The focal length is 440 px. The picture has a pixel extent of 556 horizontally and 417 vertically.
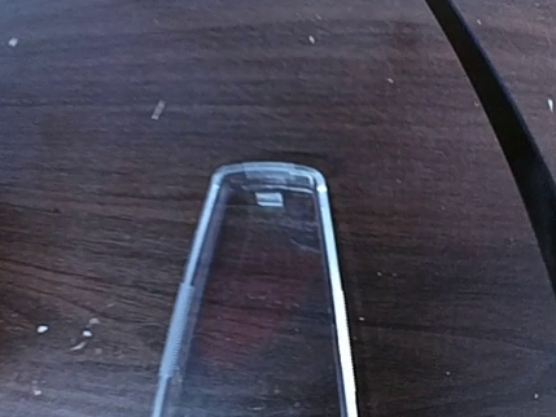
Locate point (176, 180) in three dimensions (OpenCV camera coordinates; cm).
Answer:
(-3.9, -1.1, 16.5)

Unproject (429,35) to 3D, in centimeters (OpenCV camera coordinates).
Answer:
(6.5, -7.5, 17.3)

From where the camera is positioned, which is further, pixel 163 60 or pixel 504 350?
pixel 163 60

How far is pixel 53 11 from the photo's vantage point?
0.200 meters

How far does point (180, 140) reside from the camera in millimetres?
170

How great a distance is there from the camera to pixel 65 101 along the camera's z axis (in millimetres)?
182

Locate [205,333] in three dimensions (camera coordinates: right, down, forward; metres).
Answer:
(-0.026, 0.044, 0.149)

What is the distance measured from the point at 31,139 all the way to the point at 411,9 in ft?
0.594

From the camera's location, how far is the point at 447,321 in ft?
0.465

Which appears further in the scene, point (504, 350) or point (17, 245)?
point (17, 245)

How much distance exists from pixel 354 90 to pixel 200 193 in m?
0.072

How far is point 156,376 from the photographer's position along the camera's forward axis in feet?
0.479

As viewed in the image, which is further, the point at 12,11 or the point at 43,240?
the point at 12,11

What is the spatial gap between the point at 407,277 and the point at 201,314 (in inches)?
2.88

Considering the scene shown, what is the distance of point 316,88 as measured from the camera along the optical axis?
0.170m

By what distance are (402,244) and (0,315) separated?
16.5 centimetres

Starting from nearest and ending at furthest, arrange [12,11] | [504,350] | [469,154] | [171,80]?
1. [504,350]
2. [469,154]
3. [171,80]
4. [12,11]

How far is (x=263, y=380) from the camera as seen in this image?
0.143 metres

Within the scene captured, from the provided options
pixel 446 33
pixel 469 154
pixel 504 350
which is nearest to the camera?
pixel 446 33

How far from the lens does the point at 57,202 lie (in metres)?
0.168

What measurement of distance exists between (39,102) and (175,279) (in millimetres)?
110

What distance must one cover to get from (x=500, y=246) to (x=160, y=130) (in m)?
0.139

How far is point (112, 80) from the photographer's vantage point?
18.2 cm
